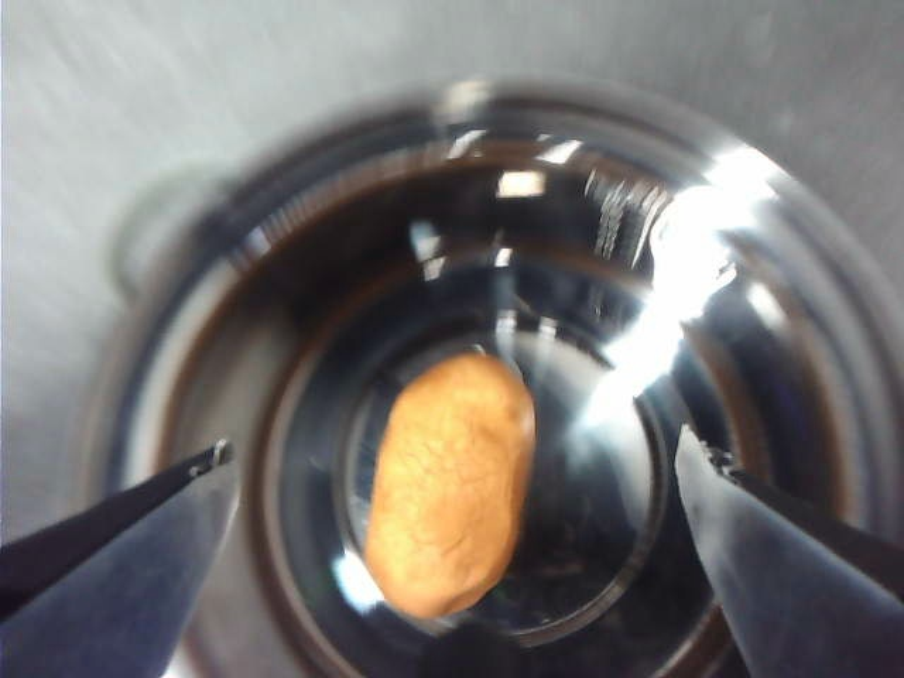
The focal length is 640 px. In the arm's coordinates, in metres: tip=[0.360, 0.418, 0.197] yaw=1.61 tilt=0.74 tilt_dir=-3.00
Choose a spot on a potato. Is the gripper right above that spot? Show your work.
Potato: at (452, 485)
Spot straight below the gripper: (479, 499)
Gap right in the image ~ -0.009 m
Gap up in the image ~ 0.004 m
Image right, in the arm's axes = (cos(yaw), sin(yaw)) = (cos(1.61), sin(1.61)) = (-0.039, 0.999)
Image up, in the arm's axes = (-sin(yaw), cos(yaw)) = (-0.999, -0.039)
Move = gap right * image right + gap up * image up = -0.009 * (-0.039, 0.999) + 0.004 * (-0.999, -0.039) = (-0.004, -0.009) m
Goal = tip + move = (0.360, 0.418) + (-0.004, -0.009) = (0.356, 0.409) m
Length of the move = sqrt((-0.004)**2 + (-0.009)**2) = 0.010 m
Lined up (within 0.02 m)? 0.010 < 0.02, so yes
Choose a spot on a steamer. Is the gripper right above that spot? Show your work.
Steamer: at (593, 495)
Spot straight below the gripper: (479, 499)
Gap right in the image ~ 0.045 m
Gap up in the image ~ 0.012 m
Image right, in the arm's axes = (cos(yaw), sin(yaw)) = (cos(1.61), sin(1.61)) = (-0.039, 0.999)
Image up, in the arm's axes = (-sin(yaw), cos(yaw)) = (-0.999, -0.039)
Move = gap right * image right + gap up * image up = 0.045 * (-0.039, 0.999) + 0.012 * (-0.999, -0.039) = (-0.014, 0.044) m
Goal = tip + move = (0.360, 0.418) + (-0.014, 0.044) = (0.346, 0.462) m
Length of the move = sqrt((-0.014)**2 + 0.044**2) = 0.046 m
Lined up (within 0.02 m)? 0.046 >= 0.02, so no
